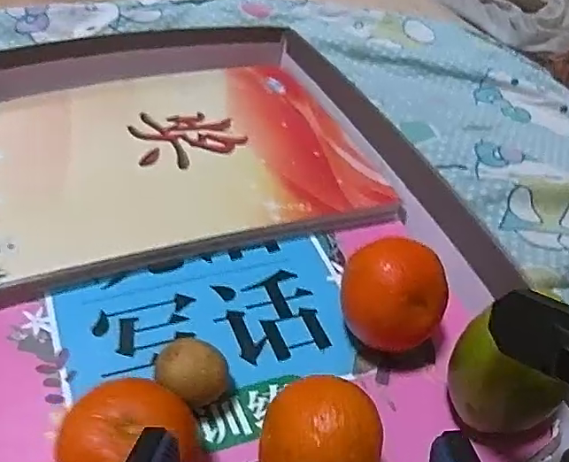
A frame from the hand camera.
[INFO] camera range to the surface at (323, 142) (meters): 0.278
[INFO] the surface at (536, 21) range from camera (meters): 1.139
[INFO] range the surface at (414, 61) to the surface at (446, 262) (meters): 0.218
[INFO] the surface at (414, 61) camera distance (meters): 0.395
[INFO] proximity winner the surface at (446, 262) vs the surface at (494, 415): surface at (494, 415)
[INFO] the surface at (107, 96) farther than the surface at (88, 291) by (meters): 0.086
